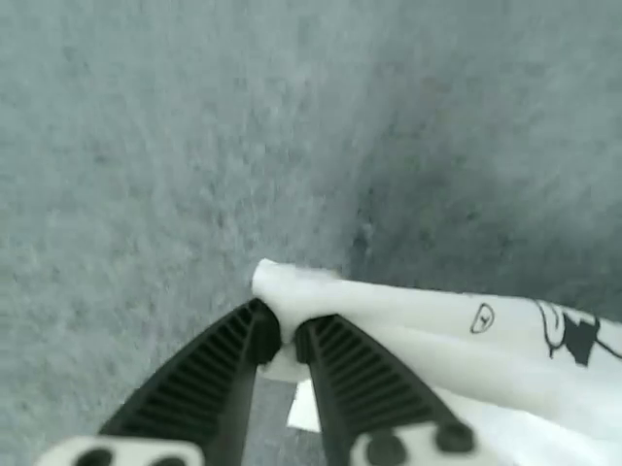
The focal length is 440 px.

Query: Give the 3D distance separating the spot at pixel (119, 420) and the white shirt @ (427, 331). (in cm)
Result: 9.5
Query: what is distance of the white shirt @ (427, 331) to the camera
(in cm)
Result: 14.1
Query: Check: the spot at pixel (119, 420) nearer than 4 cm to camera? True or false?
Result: False
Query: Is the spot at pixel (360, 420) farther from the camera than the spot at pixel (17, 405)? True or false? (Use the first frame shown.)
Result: False
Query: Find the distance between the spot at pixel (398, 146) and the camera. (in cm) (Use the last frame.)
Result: 30.3
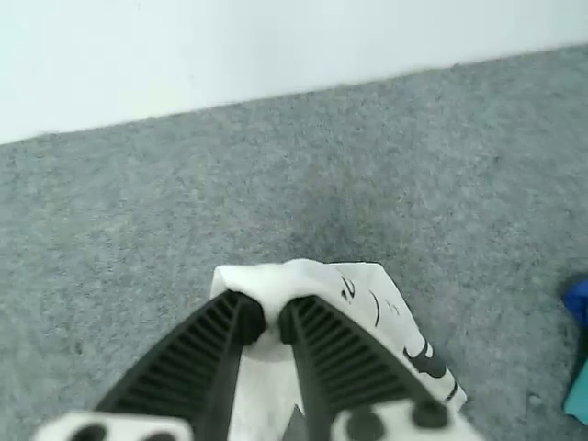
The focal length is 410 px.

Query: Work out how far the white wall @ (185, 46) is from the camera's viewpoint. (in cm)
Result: 38.4
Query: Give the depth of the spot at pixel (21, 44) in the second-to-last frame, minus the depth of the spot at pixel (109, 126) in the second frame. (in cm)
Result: -14.2
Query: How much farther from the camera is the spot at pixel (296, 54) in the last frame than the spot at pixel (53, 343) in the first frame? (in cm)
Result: 15.0
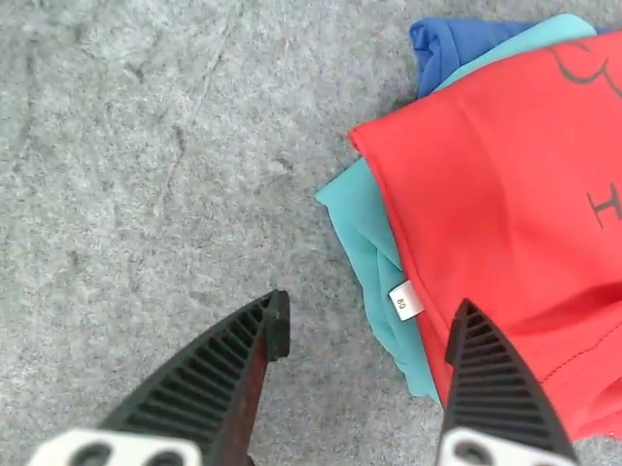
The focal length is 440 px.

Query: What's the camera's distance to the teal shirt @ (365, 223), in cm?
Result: 21.5
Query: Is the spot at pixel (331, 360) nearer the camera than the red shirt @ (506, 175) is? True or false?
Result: False
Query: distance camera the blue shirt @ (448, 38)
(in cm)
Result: 19.5
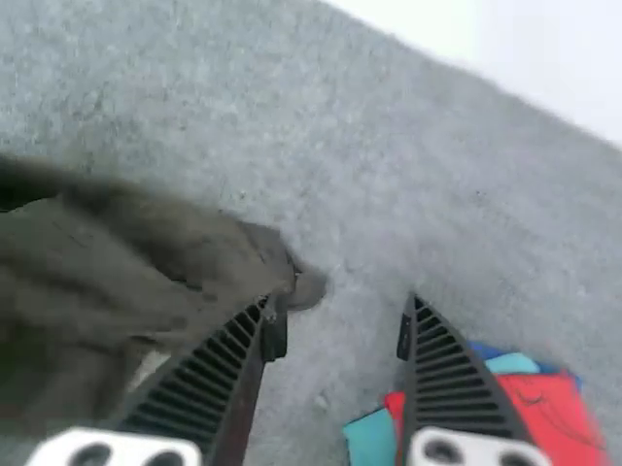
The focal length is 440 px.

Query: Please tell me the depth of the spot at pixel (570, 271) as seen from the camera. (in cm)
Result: 40.5
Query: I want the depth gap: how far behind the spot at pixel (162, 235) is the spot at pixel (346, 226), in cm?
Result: 7.1
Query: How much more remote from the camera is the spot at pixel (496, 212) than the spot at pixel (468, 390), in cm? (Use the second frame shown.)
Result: 7.3
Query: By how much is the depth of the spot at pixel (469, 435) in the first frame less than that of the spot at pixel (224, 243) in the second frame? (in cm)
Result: 31.1
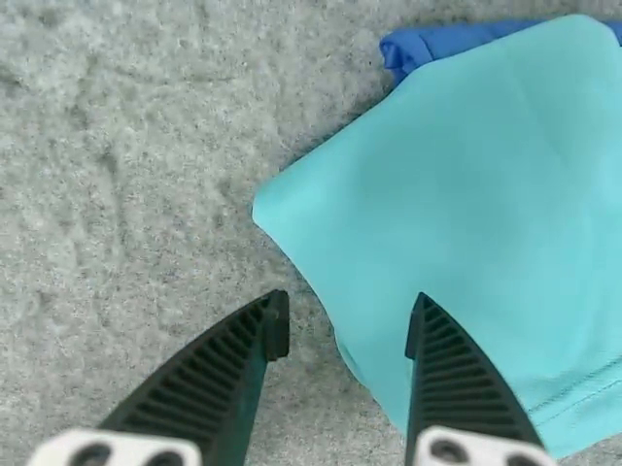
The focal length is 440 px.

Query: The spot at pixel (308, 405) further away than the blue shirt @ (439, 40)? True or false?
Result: True
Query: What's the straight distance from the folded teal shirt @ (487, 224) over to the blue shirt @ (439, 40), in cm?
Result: 7.4
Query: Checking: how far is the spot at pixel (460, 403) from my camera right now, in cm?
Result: 8.8
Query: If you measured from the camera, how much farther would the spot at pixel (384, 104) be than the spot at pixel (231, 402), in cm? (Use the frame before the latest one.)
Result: 32.9
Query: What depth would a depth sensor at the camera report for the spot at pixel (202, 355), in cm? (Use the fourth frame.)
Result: 10.1
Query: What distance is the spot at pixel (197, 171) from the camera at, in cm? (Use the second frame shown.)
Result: 41.7
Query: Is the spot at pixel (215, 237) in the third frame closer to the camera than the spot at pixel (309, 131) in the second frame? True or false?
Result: True
